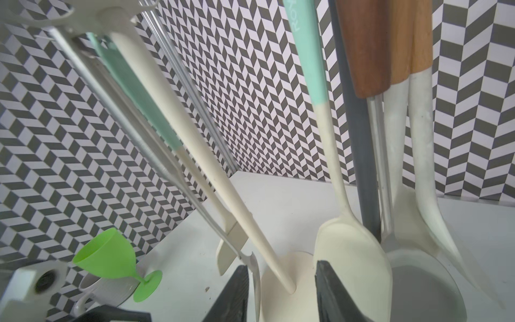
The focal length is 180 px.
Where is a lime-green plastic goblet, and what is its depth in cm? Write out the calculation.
Position in the image: (106, 256)
Endpoints: (89, 241), (148, 296)
Size in pixels = sqrt((148 - 89)**2 + (296 - 241)**2) = 81 px
True size ~ 19.6 cm
Depth = focal length * true size / size in pixels = 180 * 19.6 / 81 = 43.6 cm
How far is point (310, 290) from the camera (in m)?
0.312
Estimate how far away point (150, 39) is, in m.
0.580
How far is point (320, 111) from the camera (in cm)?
11.8
